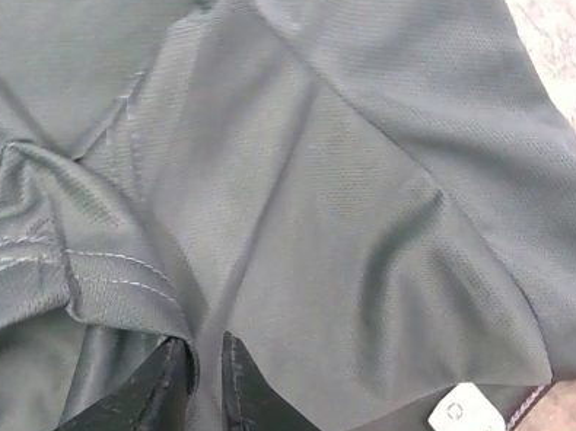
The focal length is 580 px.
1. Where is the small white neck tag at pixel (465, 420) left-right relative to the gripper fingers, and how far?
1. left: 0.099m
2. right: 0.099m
2
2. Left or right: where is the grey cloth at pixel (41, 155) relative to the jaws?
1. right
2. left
2
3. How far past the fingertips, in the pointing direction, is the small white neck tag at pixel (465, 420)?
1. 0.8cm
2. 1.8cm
2
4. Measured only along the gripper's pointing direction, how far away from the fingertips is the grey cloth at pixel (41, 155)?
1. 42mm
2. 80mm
1
